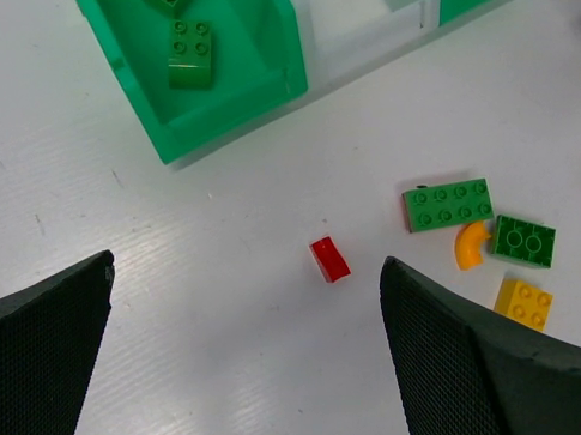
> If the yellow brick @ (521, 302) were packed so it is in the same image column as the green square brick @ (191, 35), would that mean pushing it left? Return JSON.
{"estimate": "yes"}
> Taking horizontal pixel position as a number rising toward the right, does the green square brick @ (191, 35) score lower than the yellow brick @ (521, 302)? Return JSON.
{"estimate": "yes"}
